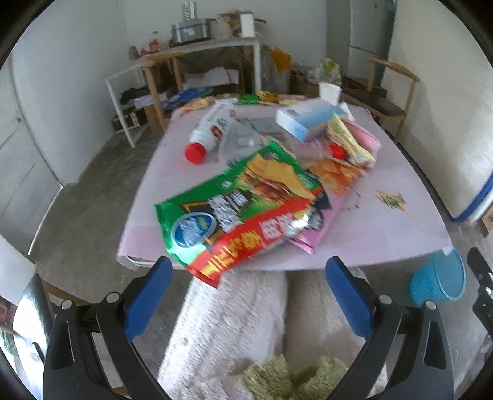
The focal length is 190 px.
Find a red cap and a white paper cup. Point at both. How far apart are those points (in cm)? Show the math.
Red cap: at (194, 152), depth ≈ 31.5 cm
White paper cup: at (329, 92), depth ≈ 44.4 cm
Offset in the image plane ≈ 41.4 cm
Depth offset = 44.4 - 31.5 = 12.9 cm
Distance = √(offset in the image plane² + depth offset²) = √(41.4² + 12.9²) = 43.4 cm
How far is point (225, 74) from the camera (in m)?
1.349
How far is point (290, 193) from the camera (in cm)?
22.5
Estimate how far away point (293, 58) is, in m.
1.663
